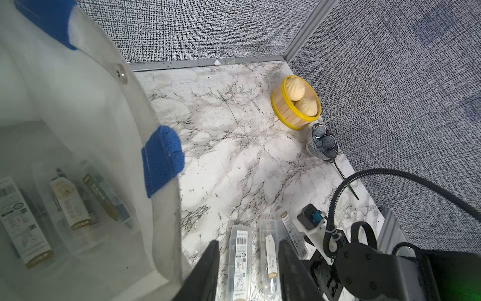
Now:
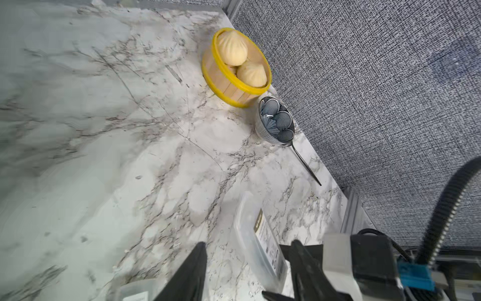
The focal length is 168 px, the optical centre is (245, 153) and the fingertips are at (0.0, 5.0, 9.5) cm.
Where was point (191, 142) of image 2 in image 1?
[265, 150]
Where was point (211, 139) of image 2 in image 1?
[276, 150]
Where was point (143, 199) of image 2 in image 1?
[241, 181]
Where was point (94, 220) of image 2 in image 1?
[220, 186]
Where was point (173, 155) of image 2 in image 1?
[255, 157]
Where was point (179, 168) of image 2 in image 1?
[259, 166]
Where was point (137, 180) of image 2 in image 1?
[238, 169]
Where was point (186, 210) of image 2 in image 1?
[262, 193]
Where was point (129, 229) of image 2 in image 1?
[235, 196]
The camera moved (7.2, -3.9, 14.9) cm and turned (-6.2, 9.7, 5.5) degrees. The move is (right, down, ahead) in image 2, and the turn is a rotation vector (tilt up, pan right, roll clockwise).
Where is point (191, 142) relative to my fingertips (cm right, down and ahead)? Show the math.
Match in image 1: (265, 150)
Lens distortion: small
Without the rotation = (265, 150) rotated by (6.2, -9.7, -5.5) degrees = (235, 131)
Parallax in x = 235 - 191 = 44 px
Pixels from centre = 235 - 245 = -10 px
Depth = (focal length · move right - pixels from centre · move ahead) / parallax = (168 · 7.2 - (-10) · 14.9) / 44 = (1209.6 - (-149)) / 44 = 1358.6 / 44 = 30.9 cm
Right of the camera ≈ -10.0 cm
Down from the camera ≈ -1.8 cm
Offset = (right, down, depth) - fingertips = (-10.0, -1.8, 30.9) - (0.0, 5.0, 9.5) = (-10.0, -6.8, 21.4) cm
Would closing now pinch that exact spot? no
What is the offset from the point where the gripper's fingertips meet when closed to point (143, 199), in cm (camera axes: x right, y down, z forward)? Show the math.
Match in image 1: (241, 181)
Lens distortion: small
Without the rotation = (241, 181) rotated by (6.2, -9.7, -5.5) degrees = (214, 165)
Parallax in x = 214 - 143 = 71 px
Pixels from centre = 214 - 245 = -31 px
Depth = (focal length · move right - pixels from centre · move ahead) / parallax = (168 · 7.2 - (-31) · 14.9) / 71 = (1209.6 - (-461.9)) / 71 = 1671.5 / 71 = 23.5 cm
Right of the camera ≈ -14.3 cm
Down from the camera ≈ 6.1 cm
Offset = (right, down, depth) - fingertips = (-14.3, 6.1, 23.5) - (0.0, 5.0, 9.5) = (-14.3, 1.1, 14.0) cm
Would closing now pinch that exact spot? no
